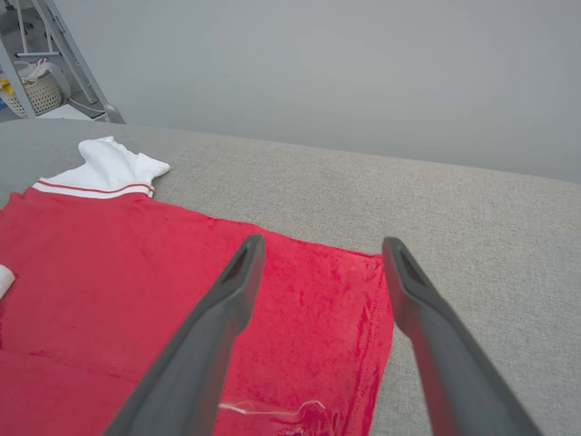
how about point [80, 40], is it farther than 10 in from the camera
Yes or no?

yes

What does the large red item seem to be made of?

It seems to be made of soft fabric.

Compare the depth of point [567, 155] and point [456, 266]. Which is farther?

point [567, 155]

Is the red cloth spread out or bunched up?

The red cloth is spread out mostly flat.

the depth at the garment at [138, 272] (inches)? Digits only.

10.2

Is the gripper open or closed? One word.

Open

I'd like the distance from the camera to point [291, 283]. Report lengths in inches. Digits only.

9.5

